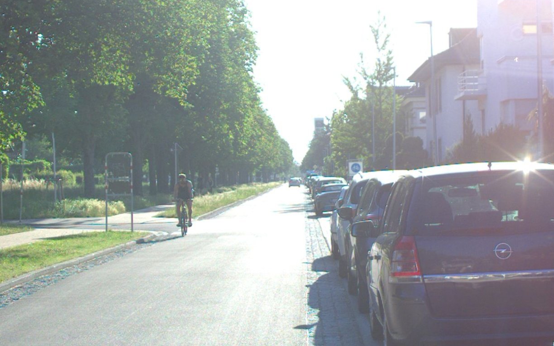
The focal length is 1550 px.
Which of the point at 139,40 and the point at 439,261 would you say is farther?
the point at 139,40

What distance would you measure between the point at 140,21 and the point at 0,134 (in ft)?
20.6

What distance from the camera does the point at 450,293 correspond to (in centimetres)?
1139

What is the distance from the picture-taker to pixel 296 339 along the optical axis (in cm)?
1524

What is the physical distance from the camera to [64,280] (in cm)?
2448

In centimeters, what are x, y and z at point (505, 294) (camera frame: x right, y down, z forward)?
(169, 90, 1153)

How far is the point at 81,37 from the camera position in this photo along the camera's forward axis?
41.3 meters

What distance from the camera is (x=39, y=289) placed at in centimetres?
2256

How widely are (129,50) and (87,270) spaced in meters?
15.0

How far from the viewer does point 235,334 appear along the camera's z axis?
51.2 feet

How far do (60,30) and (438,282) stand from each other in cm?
3045

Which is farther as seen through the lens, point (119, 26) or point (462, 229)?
point (119, 26)

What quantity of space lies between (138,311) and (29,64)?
82.0 feet

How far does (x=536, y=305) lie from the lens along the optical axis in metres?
11.3

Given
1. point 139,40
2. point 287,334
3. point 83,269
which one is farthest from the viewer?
point 139,40

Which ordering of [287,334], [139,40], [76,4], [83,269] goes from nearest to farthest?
[287,334], [83,269], [139,40], [76,4]

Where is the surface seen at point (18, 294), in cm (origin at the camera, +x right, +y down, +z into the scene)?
(-365, 170, 2180)

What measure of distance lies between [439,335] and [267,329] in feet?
16.4

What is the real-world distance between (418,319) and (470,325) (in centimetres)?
39

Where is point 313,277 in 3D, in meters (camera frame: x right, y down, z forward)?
(0.57, 1.62, 24.11)

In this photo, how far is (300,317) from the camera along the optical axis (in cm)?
1757

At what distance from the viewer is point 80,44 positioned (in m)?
40.9

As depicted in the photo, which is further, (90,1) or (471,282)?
(90,1)
